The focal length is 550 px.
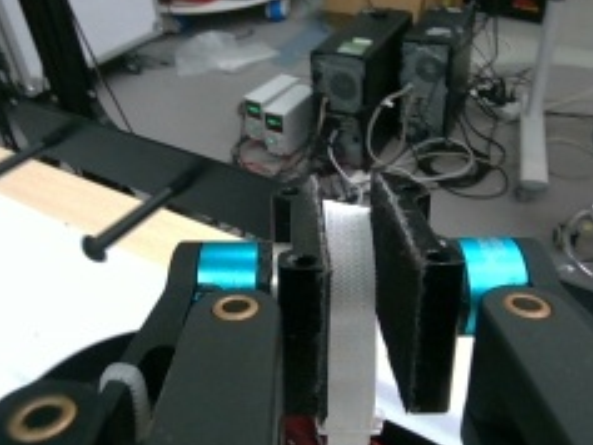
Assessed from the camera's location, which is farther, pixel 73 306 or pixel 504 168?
pixel 504 168

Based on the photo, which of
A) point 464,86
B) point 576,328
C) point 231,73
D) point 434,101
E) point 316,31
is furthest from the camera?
point 316,31

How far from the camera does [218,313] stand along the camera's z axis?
0.068 meters

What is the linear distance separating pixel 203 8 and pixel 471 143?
5.157ft

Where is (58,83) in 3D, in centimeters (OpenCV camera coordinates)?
(-58.6, -34.3, 131.7)

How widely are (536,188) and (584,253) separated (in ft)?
0.808

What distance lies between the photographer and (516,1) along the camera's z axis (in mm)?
2482

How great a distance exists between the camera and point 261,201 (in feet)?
0.538

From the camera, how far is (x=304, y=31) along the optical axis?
2620 mm

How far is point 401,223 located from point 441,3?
8.326ft

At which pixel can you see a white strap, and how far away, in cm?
[349,318], 9.9 cm

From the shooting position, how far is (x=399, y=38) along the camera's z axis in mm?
1572

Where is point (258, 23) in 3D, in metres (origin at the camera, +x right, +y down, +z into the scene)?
(-0.194, -1.025, 2.760)

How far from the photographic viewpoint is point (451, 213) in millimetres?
1474

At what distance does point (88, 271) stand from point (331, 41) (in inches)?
49.67

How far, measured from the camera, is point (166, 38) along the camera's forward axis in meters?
2.734

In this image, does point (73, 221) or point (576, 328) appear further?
point (73, 221)

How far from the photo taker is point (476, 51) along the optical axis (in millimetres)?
2276
